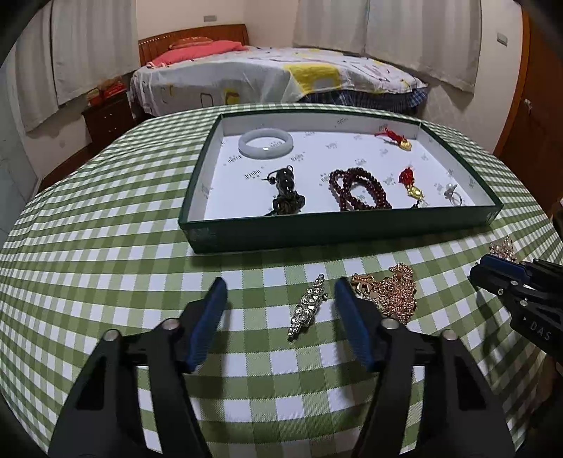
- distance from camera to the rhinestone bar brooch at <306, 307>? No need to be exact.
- Approx. 123 mm.
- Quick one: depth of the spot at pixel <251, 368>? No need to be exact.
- Approx. 104 mm.
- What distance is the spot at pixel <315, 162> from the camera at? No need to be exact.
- Approx. 237 mm.
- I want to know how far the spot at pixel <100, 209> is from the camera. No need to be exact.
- Approx. 190 mm.
